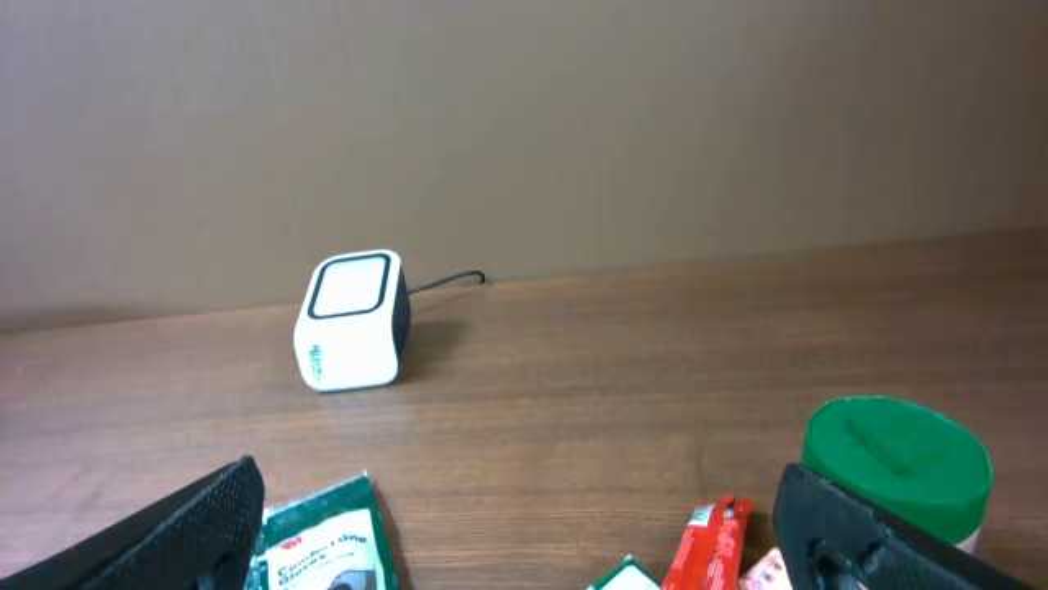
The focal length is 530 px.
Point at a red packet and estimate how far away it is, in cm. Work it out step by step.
Pixel: (718, 551)
Edges: (682, 539), (741, 551)
Size in the image = sqrt((741 - 682)^2 + (551 - 539)^2) = 60 px
Actual size ≈ 2.7 cm
Distance from the camera = focal length * actual size / size in the image = 530 * 2.7 / 60 = 23.9 cm
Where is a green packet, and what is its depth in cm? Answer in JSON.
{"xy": [321, 546], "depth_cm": 29.3}
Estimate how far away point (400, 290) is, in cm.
49.8
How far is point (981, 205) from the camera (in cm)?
56.3
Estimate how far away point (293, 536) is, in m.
0.308
